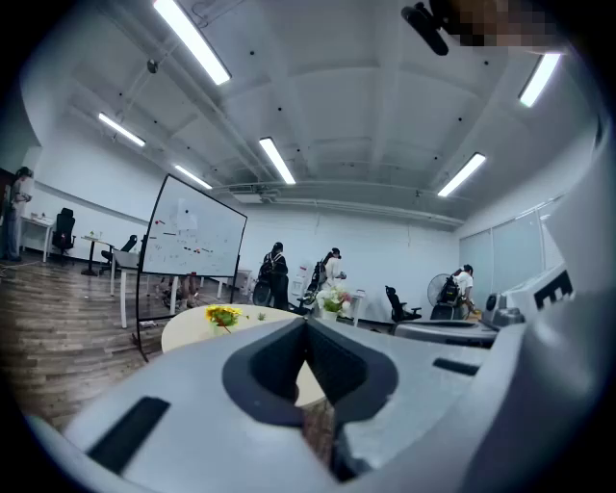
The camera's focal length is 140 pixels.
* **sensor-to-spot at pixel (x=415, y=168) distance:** 2.7m
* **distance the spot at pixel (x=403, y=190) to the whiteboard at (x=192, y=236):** 4.4m
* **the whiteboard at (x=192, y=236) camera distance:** 1.2m
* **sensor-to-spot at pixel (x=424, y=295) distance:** 2.8m
